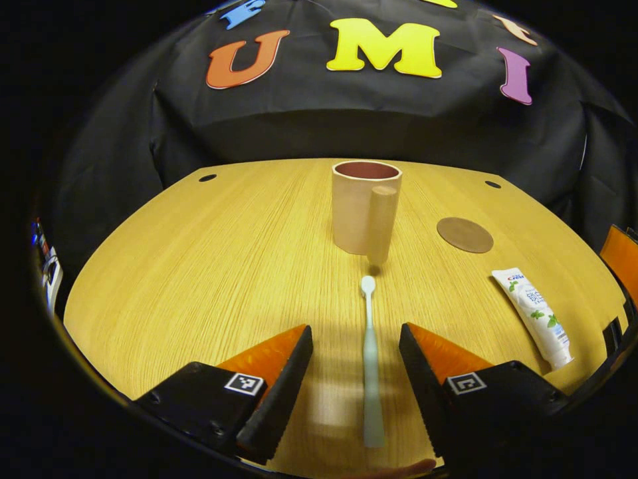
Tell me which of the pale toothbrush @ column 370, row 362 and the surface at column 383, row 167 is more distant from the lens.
the surface at column 383, row 167
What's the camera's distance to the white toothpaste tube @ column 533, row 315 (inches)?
approximately 4.1in
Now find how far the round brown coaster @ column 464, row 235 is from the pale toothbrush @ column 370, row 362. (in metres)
approximately 0.237m
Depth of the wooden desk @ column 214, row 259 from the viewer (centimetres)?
approximately 23.9cm
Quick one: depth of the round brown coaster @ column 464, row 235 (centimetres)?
approximately 24.8cm
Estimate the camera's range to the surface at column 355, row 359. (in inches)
approximately 5.2in
